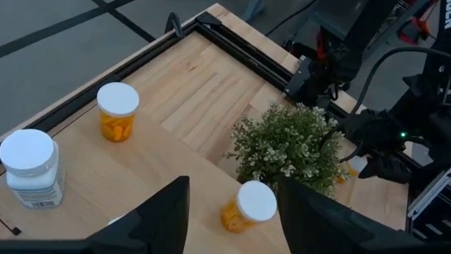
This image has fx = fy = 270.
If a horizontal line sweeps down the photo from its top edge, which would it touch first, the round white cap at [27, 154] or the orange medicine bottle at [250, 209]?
the round white cap
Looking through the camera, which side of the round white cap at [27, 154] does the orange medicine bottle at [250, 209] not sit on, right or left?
left
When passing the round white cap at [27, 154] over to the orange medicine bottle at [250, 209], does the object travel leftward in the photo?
no
